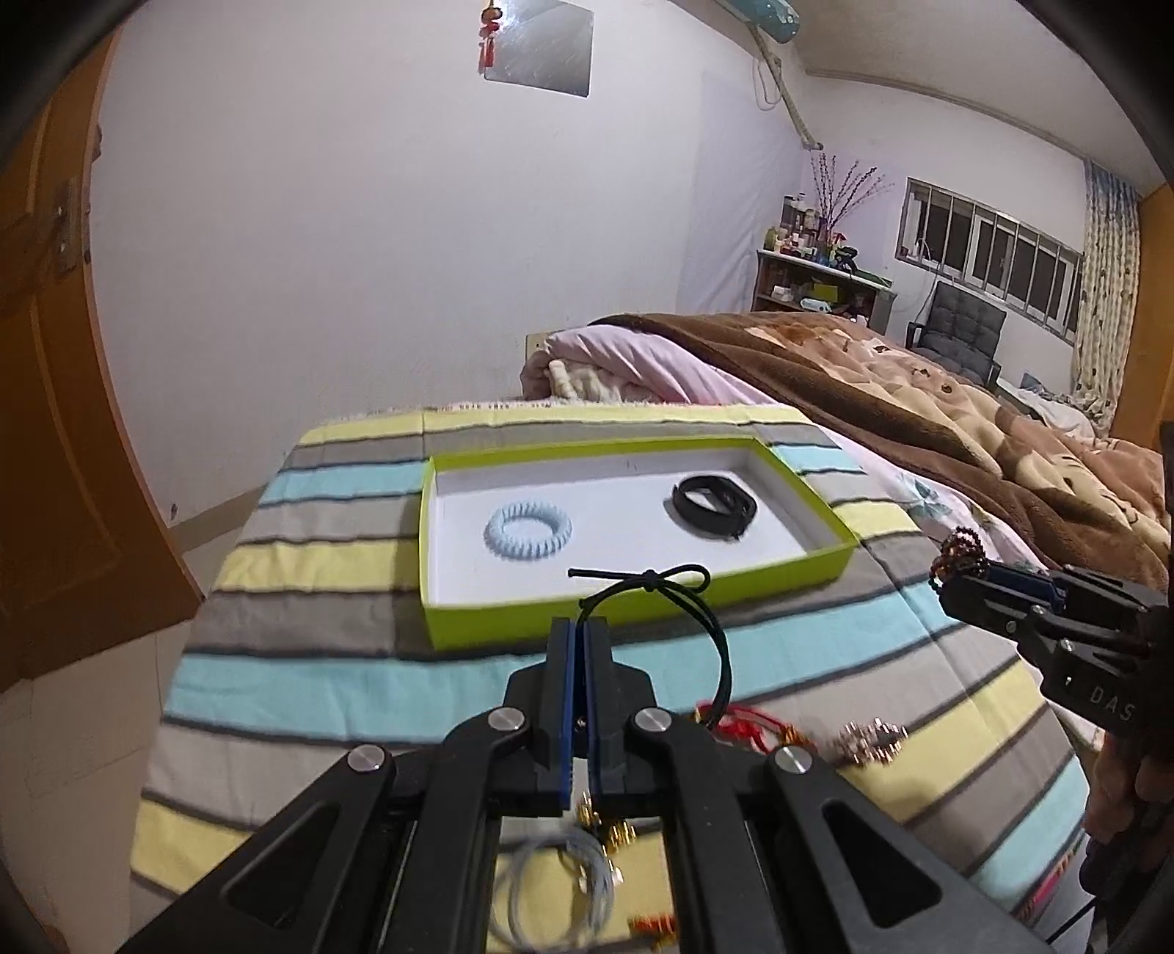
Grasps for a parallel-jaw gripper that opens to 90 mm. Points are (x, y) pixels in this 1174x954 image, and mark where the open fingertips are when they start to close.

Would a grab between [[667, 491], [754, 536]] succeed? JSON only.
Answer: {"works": true}

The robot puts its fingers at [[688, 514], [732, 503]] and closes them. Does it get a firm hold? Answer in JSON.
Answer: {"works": false, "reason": "too_narrow"}

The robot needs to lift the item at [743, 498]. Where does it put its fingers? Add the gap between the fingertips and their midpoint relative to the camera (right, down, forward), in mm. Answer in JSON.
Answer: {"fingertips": [[660, 492], [765, 525]], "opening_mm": 87, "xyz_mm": [100, -3, 337]}

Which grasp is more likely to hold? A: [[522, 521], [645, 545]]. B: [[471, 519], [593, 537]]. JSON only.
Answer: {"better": "B", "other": "slips"}

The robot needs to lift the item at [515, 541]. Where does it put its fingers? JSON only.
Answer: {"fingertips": [[470, 525], [590, 539]]}

